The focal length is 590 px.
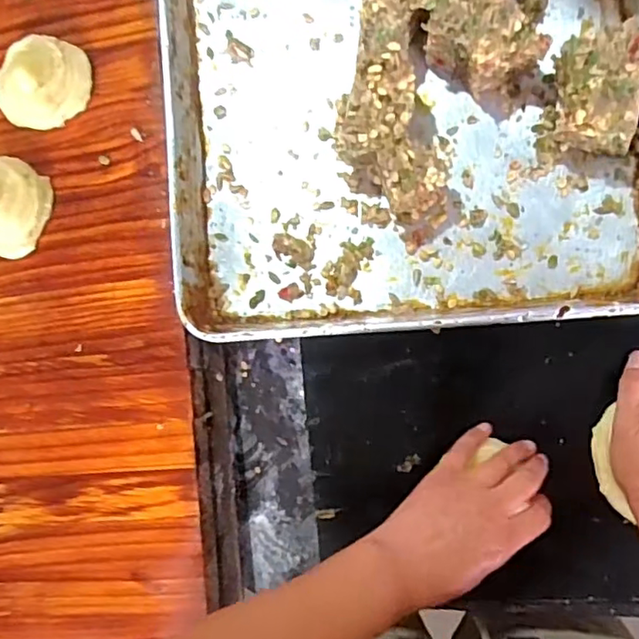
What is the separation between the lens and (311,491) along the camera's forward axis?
0.548 m

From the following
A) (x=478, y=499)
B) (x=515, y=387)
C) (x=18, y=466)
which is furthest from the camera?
(x=18, y=466)

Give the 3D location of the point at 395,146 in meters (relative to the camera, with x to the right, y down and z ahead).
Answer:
(0.061, -0.137, 0.460)

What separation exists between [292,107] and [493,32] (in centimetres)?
18.6

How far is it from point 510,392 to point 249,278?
0.252m

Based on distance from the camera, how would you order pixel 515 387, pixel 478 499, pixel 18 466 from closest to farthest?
pixel 478 499, pixel 515 387, pixel 18 466

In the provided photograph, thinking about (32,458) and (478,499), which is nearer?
(478,499)

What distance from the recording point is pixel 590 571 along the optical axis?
0.484 m

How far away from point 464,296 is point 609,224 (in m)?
0.131

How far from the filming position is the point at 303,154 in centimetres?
53.3

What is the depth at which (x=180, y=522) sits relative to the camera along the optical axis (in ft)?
1.701

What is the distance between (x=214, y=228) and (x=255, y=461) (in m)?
0.223

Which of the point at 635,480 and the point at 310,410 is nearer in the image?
the point at 635,480

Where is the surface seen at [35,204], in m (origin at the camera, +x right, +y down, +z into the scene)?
(-0.256, -0.105, 0.539)

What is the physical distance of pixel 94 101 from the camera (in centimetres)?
54.0

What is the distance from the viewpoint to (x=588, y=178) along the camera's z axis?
1.565 ft

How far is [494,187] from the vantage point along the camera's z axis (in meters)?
0.495

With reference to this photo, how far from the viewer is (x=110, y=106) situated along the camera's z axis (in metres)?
0.535

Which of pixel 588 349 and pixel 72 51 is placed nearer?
pixel 588 349

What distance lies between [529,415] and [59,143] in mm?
487

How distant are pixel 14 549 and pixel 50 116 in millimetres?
400

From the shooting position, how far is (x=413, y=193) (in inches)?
18.00

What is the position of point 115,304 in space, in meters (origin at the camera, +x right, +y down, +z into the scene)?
(-0.183, -0.014, 0.535)
